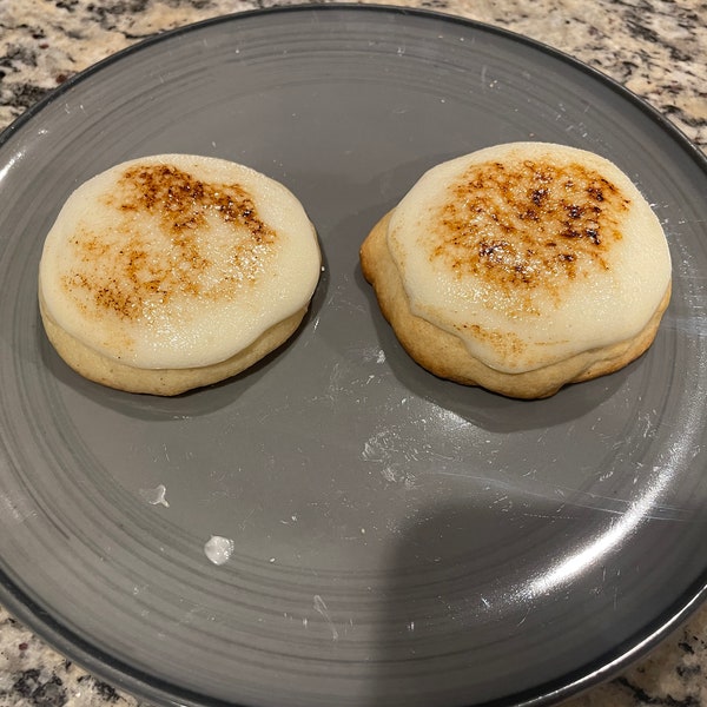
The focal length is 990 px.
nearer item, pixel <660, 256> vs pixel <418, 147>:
pixel <660, 256>
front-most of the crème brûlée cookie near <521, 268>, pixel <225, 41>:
the crème brûlée cookie near <521, 268>
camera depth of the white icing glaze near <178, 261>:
29.0 centimetres
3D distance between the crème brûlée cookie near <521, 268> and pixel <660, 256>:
4.4 centimetres
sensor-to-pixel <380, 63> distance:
35.2 centimetres
